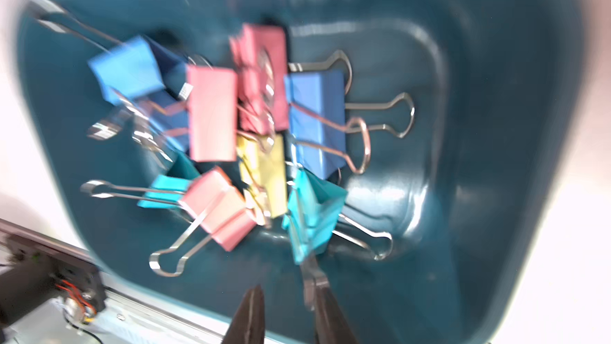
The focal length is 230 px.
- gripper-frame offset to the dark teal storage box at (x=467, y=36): right 7.1 cm, then up 9.1 cm, then forward 4.7 cm
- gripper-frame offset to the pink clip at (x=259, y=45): left 2.0 cm, then up 8.8 cm, then forward 8.1 cm
